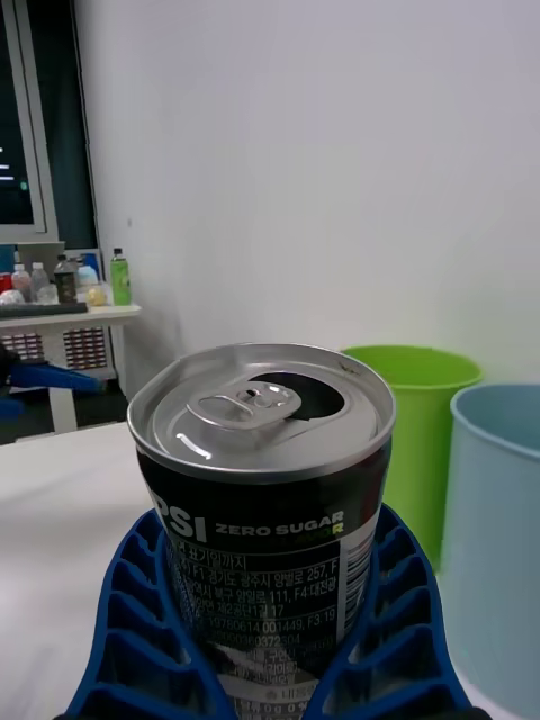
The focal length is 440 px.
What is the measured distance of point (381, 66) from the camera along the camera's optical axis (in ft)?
1.892

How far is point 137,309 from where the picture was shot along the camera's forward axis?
158.9cm

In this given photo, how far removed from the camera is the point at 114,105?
2.192 m

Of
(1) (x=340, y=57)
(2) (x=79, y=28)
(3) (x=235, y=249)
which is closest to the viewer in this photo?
(1) (x=340, y=57)

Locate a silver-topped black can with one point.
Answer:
(264, 473)

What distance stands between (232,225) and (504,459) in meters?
0.925

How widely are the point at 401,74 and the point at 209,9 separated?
76.2 cm

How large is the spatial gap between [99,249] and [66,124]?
0.941 meters

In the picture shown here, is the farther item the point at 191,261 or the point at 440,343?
the point at 191,261

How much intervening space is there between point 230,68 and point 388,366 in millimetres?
829

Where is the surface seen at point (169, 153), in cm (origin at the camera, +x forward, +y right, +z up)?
(148.1, -32.4, 70.7)

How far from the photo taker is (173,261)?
160.3cm

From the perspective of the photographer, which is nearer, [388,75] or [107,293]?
[388,75]

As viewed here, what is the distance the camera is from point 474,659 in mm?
354

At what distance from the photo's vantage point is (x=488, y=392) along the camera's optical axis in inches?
16.17

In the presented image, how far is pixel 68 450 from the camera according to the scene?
777mm

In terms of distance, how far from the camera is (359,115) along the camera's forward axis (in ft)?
2.061

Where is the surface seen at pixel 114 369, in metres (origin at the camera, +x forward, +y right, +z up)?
(3.457, -1.184, -0.050)
